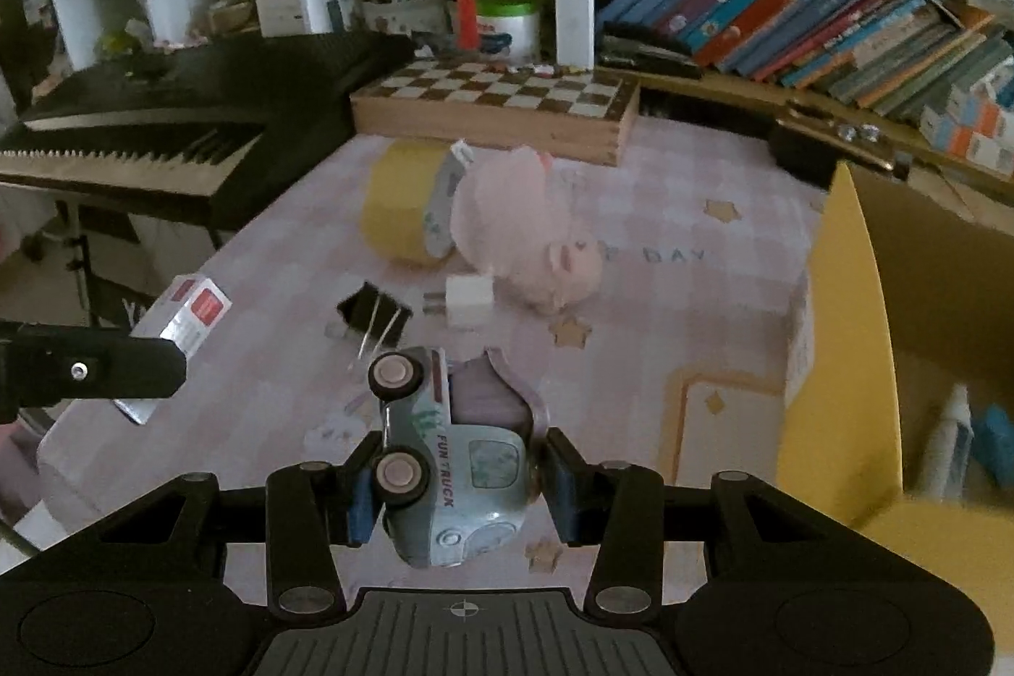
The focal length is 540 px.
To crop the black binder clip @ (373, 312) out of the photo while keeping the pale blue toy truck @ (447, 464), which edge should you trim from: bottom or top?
Top
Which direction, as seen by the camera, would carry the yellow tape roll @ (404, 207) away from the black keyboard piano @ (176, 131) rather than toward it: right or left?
Right
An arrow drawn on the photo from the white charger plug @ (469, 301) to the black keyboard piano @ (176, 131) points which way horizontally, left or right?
Left
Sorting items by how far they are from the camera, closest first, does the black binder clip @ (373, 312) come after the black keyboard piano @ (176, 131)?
No
